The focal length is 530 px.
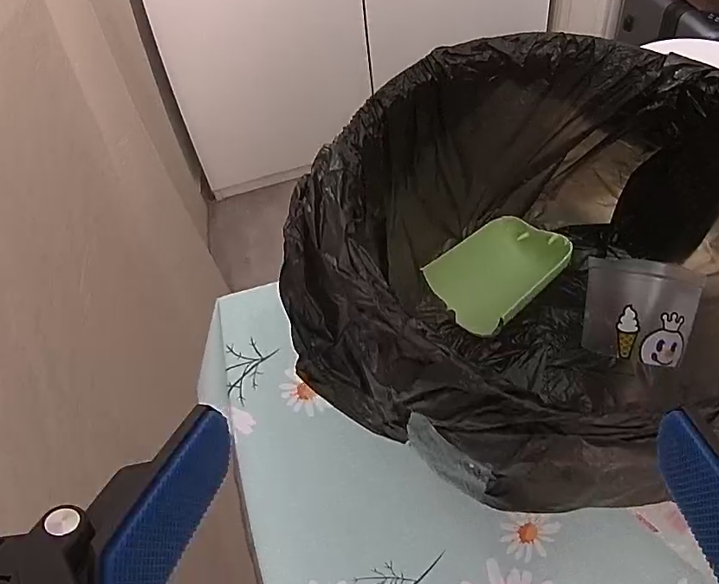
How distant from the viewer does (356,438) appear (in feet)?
1.134

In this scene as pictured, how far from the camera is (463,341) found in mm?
348

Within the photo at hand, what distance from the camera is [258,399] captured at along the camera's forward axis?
37.0 centimetres

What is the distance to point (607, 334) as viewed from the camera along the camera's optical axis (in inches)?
11.45

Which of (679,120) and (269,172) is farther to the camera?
(269,172)

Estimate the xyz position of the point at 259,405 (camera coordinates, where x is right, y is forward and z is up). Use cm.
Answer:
(-7.2, 36.7, -8.0)

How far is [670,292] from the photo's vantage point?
0.911ft

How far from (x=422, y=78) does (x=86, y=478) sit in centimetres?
48.7

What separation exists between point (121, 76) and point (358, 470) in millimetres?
768

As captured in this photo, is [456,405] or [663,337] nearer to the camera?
[456,405]

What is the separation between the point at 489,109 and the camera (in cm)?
30.9

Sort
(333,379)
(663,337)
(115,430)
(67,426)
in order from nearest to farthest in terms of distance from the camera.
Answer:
1. (333,379)
2. (663,337)
3. (67,426)
4. (115,430)

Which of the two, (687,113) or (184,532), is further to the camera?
(687,113)

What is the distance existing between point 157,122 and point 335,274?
1.049 meters

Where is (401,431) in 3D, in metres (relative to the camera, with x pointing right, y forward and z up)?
(0.018, 0.239, -0.064)

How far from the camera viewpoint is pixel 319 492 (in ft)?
1.076

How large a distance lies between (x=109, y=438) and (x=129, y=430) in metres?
0.060

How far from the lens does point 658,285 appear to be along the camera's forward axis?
0.279 meters

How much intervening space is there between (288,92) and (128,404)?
3.040ft

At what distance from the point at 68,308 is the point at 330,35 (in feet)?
3.049

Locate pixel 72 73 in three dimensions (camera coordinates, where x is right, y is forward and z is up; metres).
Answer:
(-0.419, 0.632, 0.295)

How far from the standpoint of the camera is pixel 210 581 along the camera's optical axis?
677 millimetres

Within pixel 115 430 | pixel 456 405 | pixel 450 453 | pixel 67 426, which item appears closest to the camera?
pixel 456 405
